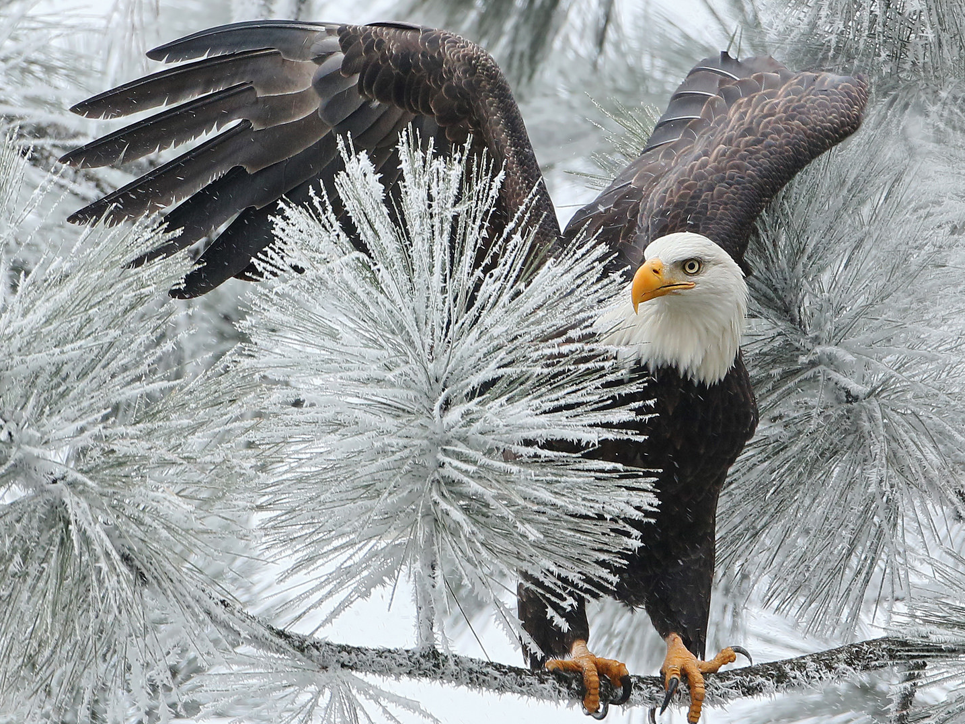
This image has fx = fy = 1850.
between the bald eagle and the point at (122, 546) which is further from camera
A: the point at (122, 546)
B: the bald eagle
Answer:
B
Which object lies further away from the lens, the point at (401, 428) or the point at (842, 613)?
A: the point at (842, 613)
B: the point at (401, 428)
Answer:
A
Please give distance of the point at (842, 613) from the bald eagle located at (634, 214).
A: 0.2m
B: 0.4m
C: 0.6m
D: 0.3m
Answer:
B
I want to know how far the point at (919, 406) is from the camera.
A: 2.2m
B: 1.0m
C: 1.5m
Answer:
C
